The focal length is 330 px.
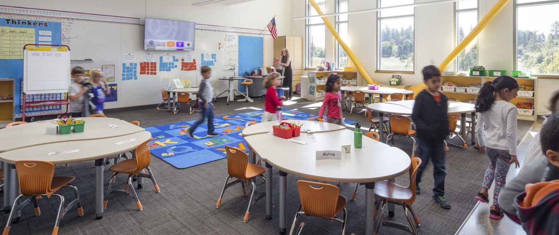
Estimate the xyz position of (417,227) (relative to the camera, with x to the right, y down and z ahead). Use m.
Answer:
(1.25, 0.99, 3.06)

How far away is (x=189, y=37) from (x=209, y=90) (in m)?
4.99

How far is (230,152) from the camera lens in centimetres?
332

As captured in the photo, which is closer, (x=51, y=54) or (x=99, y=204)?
(x=99, y=204)

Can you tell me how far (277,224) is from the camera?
3.10m

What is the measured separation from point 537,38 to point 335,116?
6819 millimetres

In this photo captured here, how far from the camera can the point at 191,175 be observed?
173 inches

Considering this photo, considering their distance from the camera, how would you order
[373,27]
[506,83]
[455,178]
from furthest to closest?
1. [373,27]
2. [455,178]
3. [506,83]

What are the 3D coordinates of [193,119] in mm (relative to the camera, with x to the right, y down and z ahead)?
(-2127, 55, 8233)

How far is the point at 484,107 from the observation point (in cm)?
329

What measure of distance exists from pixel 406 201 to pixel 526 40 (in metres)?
8.11

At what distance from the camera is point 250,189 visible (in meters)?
3.95

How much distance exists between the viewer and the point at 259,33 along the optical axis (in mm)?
12583

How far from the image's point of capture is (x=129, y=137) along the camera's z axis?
366cm

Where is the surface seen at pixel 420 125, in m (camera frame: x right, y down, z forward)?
(1.38, 0.07, 3.30)

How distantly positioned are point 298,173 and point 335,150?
45 cm

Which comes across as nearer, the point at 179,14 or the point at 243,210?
the point at 243,210

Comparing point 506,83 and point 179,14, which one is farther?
point 179,14

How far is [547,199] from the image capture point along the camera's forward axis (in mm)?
1054

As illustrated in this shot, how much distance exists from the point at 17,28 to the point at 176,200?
678cm

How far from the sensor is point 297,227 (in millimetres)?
2998

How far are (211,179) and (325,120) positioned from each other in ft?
5.98

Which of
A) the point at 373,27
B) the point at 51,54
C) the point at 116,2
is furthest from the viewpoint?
the point at 373,27
